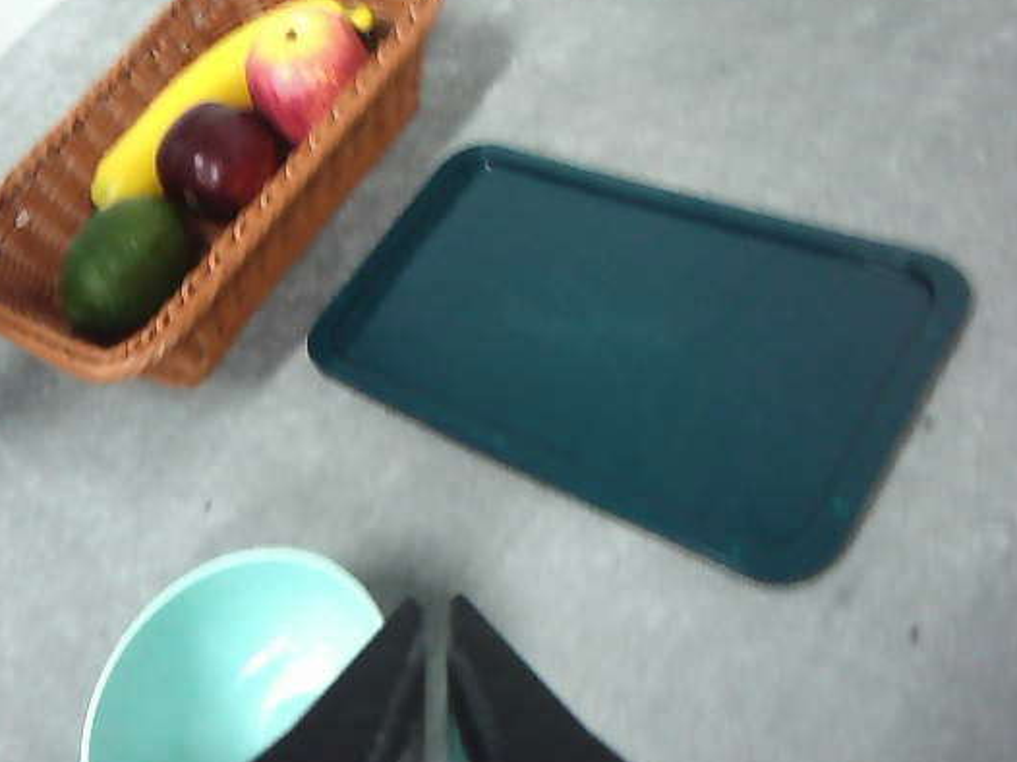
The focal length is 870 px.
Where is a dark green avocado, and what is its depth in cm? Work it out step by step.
Pixel: (122, 263)
Endpoints: (68, 320), (179, 209)
Size in the image = sqrt((179 - 68)**2 + (320 - 209)**2) = 157 px
True size ~ 8.3 cm
Depth = focal length * true size / size in the image = 870 * 8.3 / 157 = 46.0 cm
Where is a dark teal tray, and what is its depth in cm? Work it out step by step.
Pixel: (648, 352)
Endpoints: (403, 213), (899, 444)
Size in the image = sqrt((899 - 403)**2 + (444 - 213)**2) = 547 px
True size ~ 26.5 cm
Depth = focal length * true size / size in the image = 870 * 26.5 / 547 = 42.1 cm
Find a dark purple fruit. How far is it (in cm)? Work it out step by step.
Pixel: (217, 159)
Endpoints: (178, 203), (255, 111)
Size in the image = sqrt((255 - 178)**2 + (203 - 111)**2) = 120 px
True size ~ 6.6 cm
Depth = focal length * true size / size in the image = 870 * 6.6 / 120 = 47.9 cm
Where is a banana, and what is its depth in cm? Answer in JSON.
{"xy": [178, 113], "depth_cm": 50.8}
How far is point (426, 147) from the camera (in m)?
0.51
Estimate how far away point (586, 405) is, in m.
0.38
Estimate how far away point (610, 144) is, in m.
0.46
